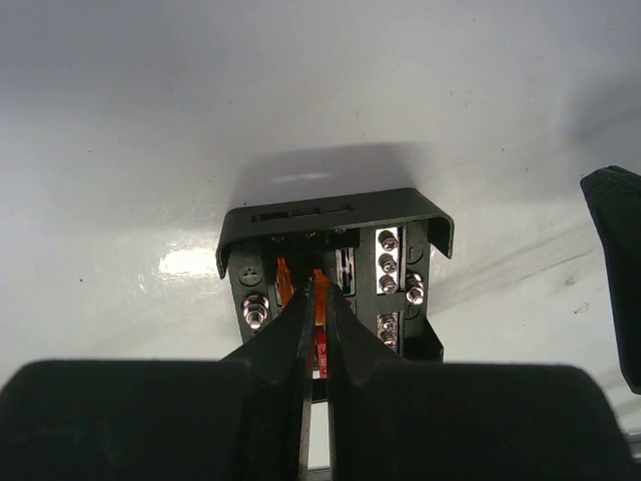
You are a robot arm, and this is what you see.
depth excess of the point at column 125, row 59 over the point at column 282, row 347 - 52 mm.
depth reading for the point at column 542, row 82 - 160 mm.
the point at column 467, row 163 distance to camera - 172 mm.
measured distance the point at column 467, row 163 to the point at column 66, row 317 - 195 mm.
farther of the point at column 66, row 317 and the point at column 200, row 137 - The point at column 66, row 317.
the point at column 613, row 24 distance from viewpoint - 154 mm.
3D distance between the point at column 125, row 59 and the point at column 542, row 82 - 163 mm.
